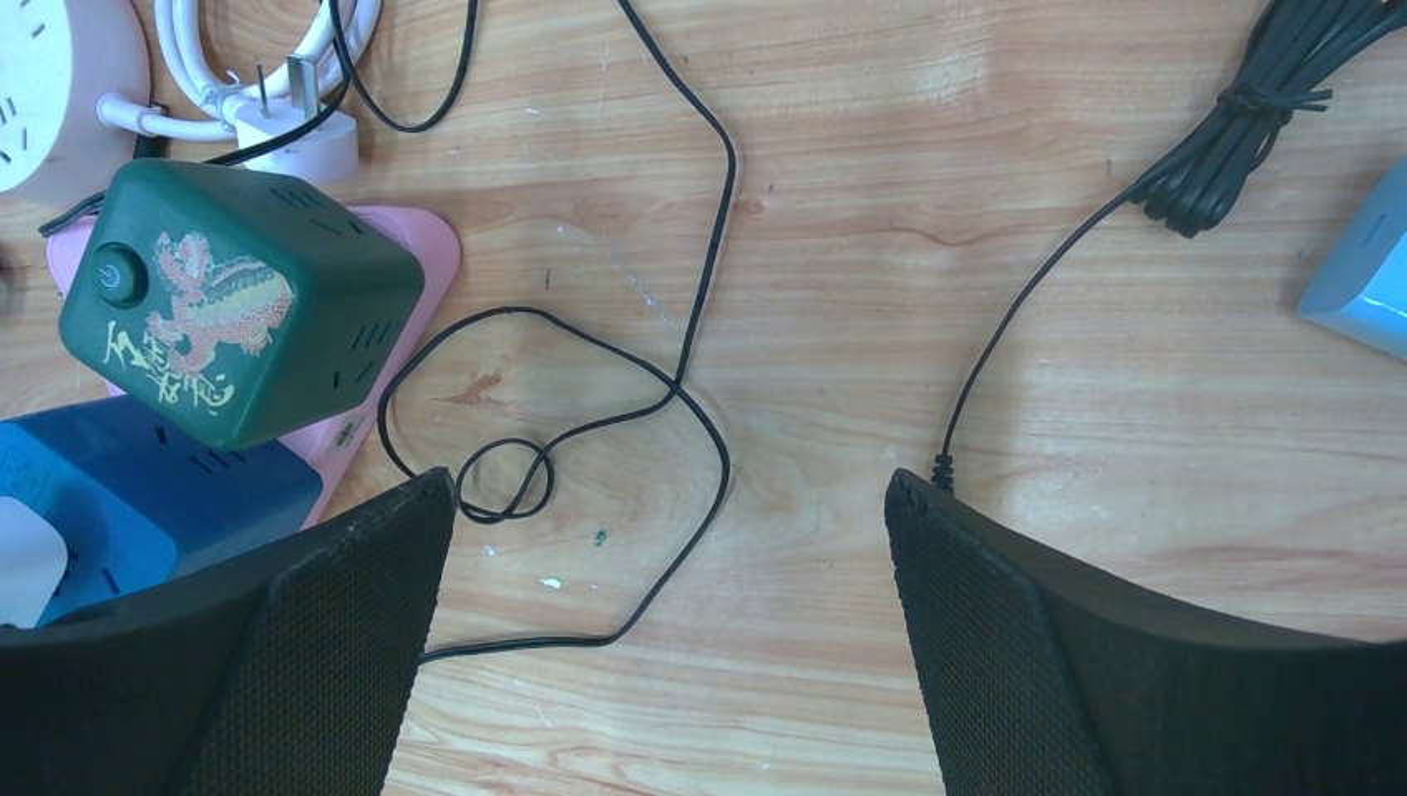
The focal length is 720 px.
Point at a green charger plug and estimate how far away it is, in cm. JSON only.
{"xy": [241, 302], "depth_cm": 16.6}
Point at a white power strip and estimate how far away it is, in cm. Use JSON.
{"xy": [70, 40], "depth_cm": 26.0}
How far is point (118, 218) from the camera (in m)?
0.166
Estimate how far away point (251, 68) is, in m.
0.271
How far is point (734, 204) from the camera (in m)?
0.217
